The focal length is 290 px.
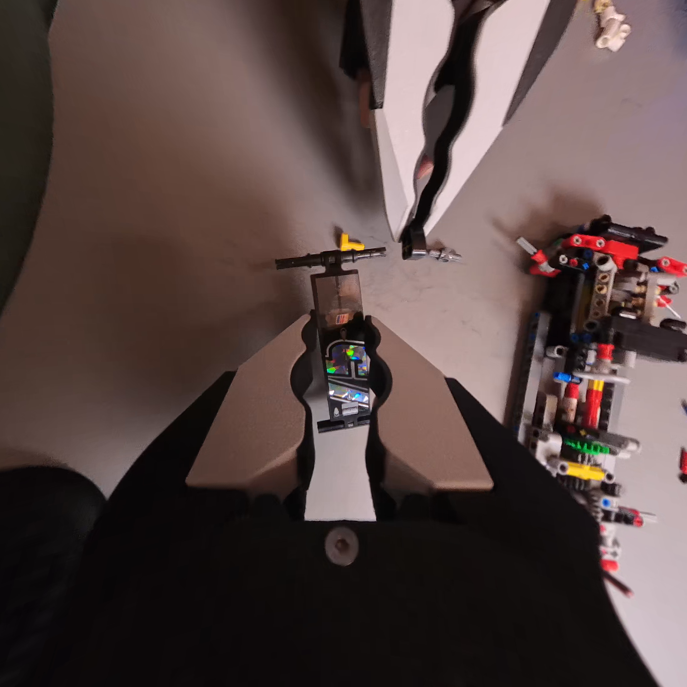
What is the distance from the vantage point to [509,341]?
206mm

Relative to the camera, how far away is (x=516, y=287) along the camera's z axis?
207mm

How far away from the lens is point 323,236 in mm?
194

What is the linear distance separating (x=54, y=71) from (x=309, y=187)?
0.556 ft

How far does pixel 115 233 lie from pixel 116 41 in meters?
0.123

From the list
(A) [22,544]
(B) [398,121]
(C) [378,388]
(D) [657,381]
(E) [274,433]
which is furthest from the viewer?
(D) [657,381]

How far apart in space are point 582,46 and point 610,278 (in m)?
0.188

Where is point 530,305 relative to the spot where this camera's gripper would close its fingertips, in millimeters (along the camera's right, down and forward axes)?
(135, -13, 55)

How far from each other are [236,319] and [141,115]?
143 mm

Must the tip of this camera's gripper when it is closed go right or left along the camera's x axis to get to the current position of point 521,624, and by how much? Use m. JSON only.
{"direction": "right", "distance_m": 0.025}

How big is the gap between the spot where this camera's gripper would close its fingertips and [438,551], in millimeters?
116

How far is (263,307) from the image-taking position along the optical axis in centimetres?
18.9

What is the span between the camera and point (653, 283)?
0.583 feet

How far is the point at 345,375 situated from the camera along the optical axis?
0.486ft

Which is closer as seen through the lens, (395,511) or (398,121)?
(398,121)

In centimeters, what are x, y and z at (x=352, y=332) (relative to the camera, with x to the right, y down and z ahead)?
(0.4, -0.5, 14.5)

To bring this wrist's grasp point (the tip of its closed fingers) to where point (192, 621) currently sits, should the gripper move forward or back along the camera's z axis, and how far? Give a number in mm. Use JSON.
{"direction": "back", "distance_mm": 111}

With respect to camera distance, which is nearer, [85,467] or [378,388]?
[378,388]

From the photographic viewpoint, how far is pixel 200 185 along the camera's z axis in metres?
0.187

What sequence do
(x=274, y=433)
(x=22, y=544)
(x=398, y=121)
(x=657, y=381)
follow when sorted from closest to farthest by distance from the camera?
(x=274, y=433), (x=398, y=121), (x=22, y=544), (x=657, y=381)

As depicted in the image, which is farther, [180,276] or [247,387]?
[180,276]

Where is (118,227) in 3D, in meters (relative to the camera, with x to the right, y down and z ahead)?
(-0.141, -0.073, 0.181)

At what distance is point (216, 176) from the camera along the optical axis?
18.8 centimetres

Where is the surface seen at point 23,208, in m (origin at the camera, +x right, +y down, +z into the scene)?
(-0.192, -0.081, 0.172)

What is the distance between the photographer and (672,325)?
0.541 feet

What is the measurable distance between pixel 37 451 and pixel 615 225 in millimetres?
378

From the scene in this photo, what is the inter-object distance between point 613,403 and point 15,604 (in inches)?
14.90
